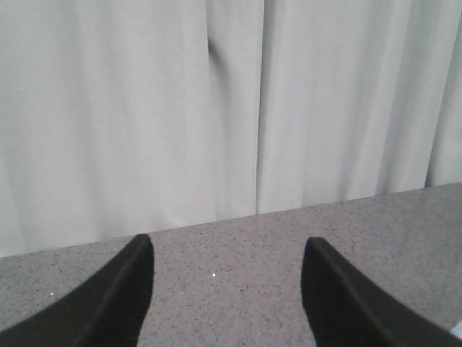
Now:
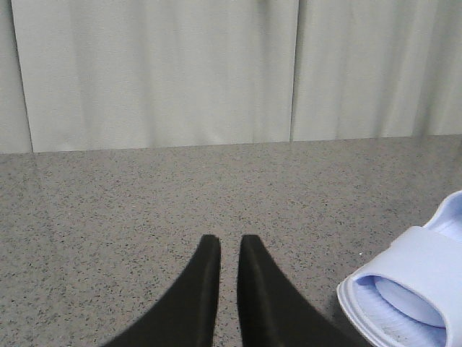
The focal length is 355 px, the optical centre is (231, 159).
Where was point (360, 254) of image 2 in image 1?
out of view
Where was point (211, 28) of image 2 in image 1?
[167, 110]
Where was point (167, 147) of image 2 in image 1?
[120, 238]
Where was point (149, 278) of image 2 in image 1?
out of view
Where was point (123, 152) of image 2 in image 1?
[66, 251]
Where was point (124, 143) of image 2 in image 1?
[67, 240]
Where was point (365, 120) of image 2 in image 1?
[330, 183]
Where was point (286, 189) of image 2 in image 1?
[260, 296]
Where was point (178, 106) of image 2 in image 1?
[131, 191]
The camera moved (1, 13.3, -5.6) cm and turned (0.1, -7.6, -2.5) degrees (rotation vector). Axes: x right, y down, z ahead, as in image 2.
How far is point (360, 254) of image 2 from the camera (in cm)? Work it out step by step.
Same point in image 1: out of view, so can't triangulate
Depth ~ 37.4 cm
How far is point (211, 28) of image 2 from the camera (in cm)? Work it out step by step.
Same point in image 1: (167, 110)
Lens distortion: small
Corrected for the turn = (167, 110) rotated by (-0.1, 7.6, 2.5) degrees = (217, 110)
Shift in y = 110 - 28 = 82 px
Pixels from centre = 110 - 159 = -49 px
Depth = (focal length * move down - pixels from centre * move ahead) / shift = (355 * 13.3 - (-49) * (-5.6)) / 82 = (4721.5 - 274.4) / 82 = 4447.1 / 82 = 54.2 cm
